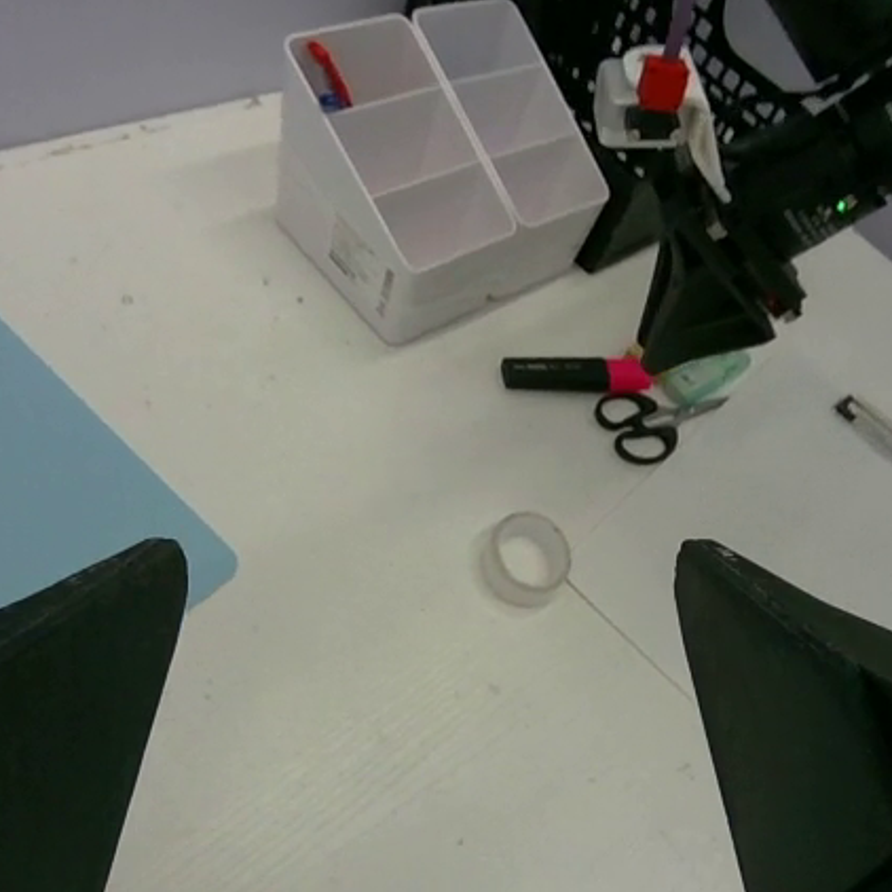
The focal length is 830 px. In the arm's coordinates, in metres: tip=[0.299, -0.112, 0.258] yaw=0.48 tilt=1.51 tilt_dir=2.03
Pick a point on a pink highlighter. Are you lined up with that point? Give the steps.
Pink highlighter: pixel (523, 373)
Where the gripper would land, going straight down: (285, 852)
Error right in the image ≈ 0.119 m
Error up in the image ≈ 0.295 m
Image right, in the arm's axes = (cos(yaw), sin(yaw)) = (cos(0.48), sin(0.48)) = (0.887, 0.462)
Image up, in the arm's axes = (-sin(yaw), cos(yaw)) = (-0.462, 0.887)
Move = error right · image right + error up · image up = 0.119 · (0.887, 0.462) + 0.295 · (-0.462, 0.887) = (-0.031, 0.317) m
New position = tip + move = (0.299, -0.112) + (-0.031, 0.317) = (0.268, 0.205) m
Distance to move = √((-0.031)² + 0.317²) = 0.319 m
Lined up (within 0.02 m)? 0.319 ≥ 0.02, so no
